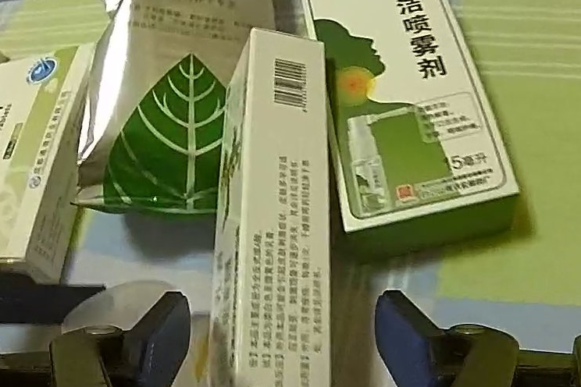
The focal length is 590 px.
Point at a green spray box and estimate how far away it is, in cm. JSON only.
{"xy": [421, 160], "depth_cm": 17.7}
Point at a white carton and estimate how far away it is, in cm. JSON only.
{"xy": [269, 318], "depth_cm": 15.0}
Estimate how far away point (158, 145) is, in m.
0.211
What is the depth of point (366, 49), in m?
0.204
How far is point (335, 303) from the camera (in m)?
0.193
